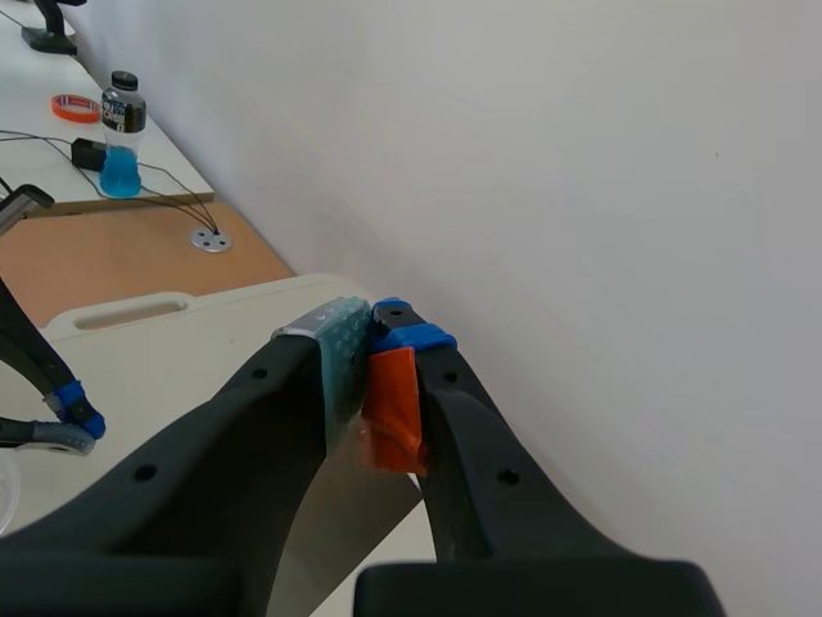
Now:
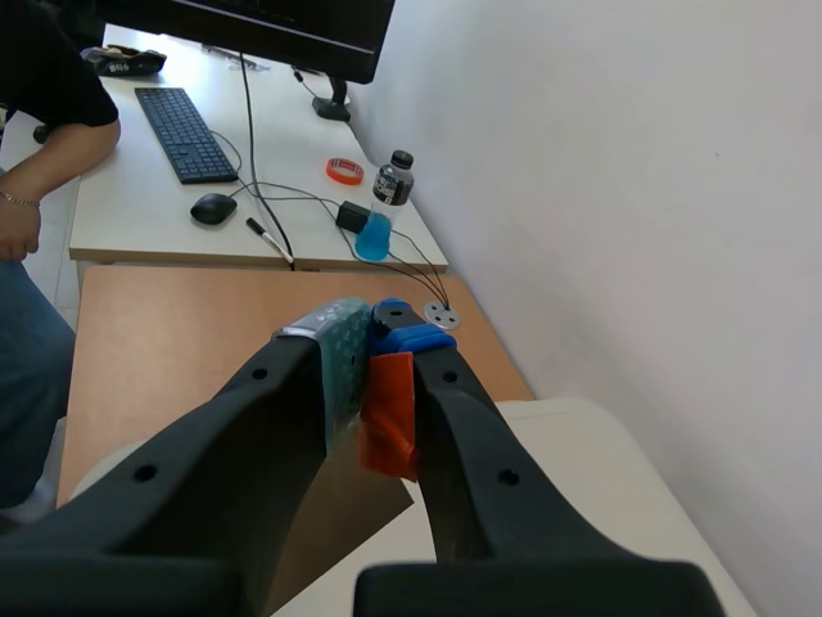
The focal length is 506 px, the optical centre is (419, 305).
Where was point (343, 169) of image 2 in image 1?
[75, 106]
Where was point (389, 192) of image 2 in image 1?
[119, 118]
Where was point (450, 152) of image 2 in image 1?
[190, 74]
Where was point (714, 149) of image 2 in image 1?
[401, 32]
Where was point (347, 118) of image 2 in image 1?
[73, 51]
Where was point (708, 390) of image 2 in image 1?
[436, 247]
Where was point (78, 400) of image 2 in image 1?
out of view
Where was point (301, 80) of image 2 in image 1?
out of view
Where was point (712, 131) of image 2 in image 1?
[396, 15]
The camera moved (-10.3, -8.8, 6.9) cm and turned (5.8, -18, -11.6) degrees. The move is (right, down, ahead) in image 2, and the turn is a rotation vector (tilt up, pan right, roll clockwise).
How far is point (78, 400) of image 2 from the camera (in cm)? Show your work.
In image 1: out of view, so can't triangulate
Estimated depth ~ 62.5 cm
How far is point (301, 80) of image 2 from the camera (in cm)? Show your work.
In image 1: out of view, so can't triangulate
Estimated depth ~ 153.2 cm
